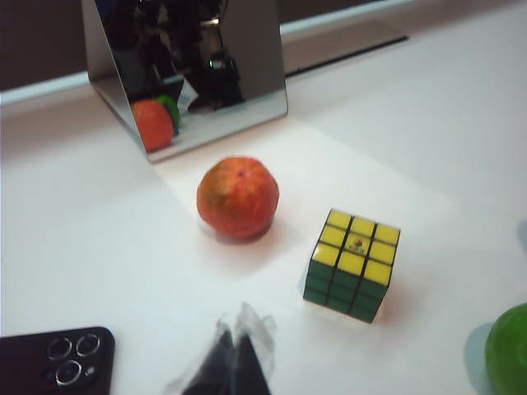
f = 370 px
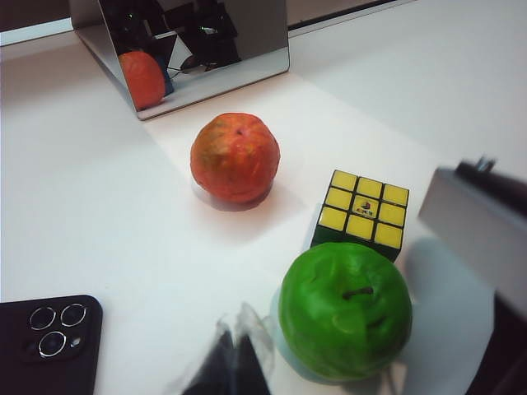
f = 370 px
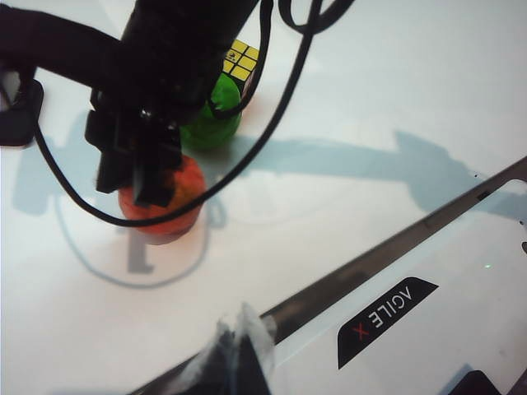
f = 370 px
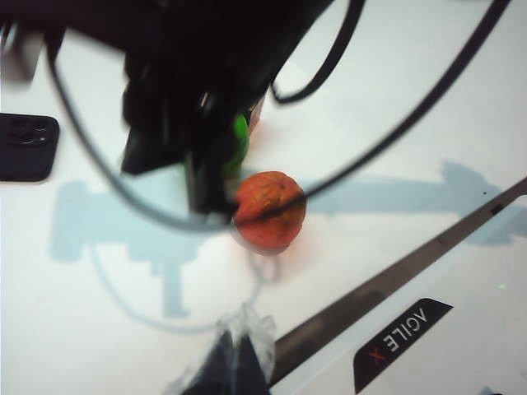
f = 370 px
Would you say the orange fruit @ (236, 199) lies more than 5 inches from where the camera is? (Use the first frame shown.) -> Yes.
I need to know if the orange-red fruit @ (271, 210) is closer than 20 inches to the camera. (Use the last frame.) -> Yes.
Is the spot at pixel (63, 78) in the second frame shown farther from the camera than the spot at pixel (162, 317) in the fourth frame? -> Yes.
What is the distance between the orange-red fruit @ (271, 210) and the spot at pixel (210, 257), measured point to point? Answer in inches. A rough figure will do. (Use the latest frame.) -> 3 inches.
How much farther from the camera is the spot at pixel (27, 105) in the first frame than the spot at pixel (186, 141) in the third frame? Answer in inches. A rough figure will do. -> 5 inches.
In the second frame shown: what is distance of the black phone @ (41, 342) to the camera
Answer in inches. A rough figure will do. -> 9 inches.
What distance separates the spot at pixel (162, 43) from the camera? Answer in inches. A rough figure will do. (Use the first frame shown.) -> 15 inches.
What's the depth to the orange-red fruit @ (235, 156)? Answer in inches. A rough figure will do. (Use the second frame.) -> 11 inches.
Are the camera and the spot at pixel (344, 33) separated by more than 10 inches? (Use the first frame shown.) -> Yes.
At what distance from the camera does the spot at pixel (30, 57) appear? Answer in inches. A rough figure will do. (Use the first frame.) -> 18 inches.
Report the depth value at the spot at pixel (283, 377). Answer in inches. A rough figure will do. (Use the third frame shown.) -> 13 inches.
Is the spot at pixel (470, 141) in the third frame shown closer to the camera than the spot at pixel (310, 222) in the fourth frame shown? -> No.
